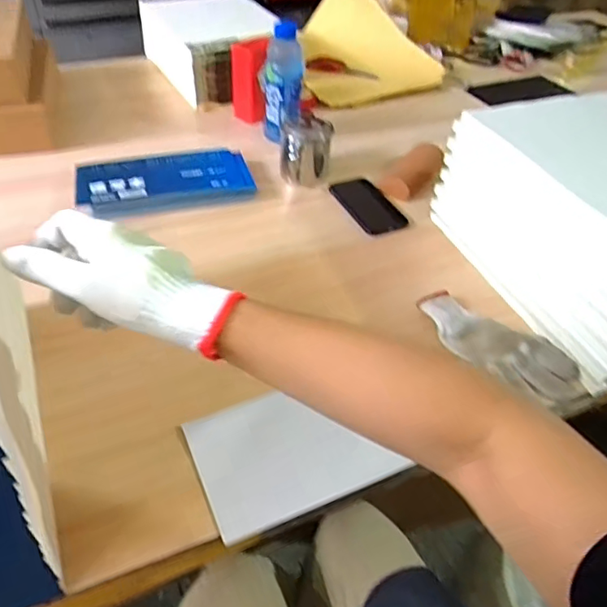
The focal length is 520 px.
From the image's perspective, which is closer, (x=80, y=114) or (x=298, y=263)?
(x=298, y=263)

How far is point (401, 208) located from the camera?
880 mm

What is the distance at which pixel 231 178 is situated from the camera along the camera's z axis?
2.824 ft

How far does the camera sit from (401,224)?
2.731ft

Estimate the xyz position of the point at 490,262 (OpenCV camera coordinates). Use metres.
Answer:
(0.270, -0.059, 0.768)

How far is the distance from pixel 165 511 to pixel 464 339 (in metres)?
0.400

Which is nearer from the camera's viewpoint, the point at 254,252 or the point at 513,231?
the point at 513,231

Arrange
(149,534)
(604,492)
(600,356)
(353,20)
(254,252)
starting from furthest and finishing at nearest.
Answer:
(353,20) → (254,252) → (600,356) → (149,534) → (604,492)

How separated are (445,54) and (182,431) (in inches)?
50.58

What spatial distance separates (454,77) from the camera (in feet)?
4.431

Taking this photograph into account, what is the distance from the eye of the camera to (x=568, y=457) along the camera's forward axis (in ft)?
0.980

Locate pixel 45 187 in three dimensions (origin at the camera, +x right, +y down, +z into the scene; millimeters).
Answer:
(-403, -181, 801)

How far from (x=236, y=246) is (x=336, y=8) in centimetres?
89.6

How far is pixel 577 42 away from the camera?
1454 millimetres

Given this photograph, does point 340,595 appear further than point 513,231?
No

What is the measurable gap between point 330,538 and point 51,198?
630mm

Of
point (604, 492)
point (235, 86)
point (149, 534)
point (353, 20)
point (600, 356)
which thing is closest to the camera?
point (604, 492)

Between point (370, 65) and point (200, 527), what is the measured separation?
1.211 m

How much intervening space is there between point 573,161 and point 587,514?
0.950m

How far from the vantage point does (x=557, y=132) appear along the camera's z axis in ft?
3.391

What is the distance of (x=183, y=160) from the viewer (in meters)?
0.894

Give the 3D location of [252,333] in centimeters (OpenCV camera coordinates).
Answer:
(-3.3, 1.9, 33.2)

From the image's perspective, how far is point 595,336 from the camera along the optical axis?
607 millimetres
